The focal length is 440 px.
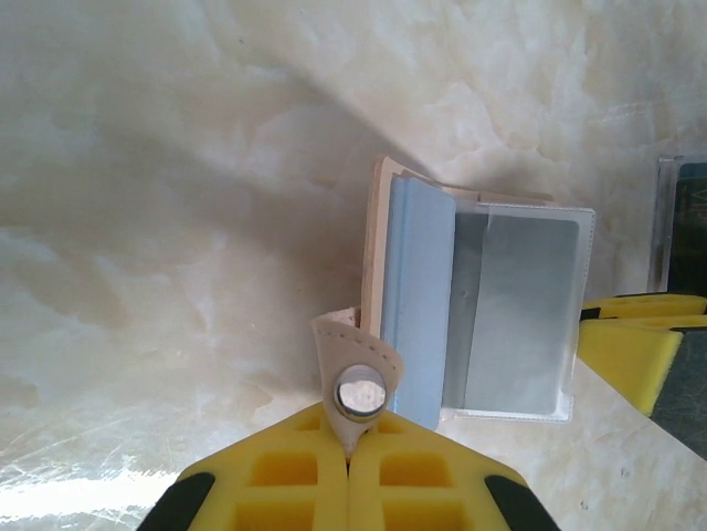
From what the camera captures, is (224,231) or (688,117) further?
(688,117)

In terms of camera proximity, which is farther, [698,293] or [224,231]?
[698,293]

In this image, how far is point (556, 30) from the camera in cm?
21.4

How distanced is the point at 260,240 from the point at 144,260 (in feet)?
0.119

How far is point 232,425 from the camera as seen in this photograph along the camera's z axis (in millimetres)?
147

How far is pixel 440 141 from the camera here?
18.2 centimetres

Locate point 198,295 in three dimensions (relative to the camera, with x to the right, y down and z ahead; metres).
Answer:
(-0.046, 0.008, 0.137)

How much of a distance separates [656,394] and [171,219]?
18.5 centimetres

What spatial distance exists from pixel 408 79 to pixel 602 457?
27.8 centimetres

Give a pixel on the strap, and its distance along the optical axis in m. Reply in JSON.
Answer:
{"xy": [337, 337], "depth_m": 0.073}

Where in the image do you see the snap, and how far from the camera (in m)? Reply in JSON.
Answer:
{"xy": [360, 394], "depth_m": 0.068}

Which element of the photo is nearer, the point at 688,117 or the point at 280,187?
the point at 280,187

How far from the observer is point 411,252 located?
131 millimetres

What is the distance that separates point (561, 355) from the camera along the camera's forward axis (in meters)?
0.184

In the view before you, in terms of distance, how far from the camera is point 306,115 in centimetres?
14.9

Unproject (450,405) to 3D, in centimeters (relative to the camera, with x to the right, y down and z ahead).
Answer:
(4.5, 5.9, 18.7)

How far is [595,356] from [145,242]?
0.180 meters

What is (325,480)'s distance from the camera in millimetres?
63

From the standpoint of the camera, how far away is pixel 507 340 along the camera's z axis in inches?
7.13
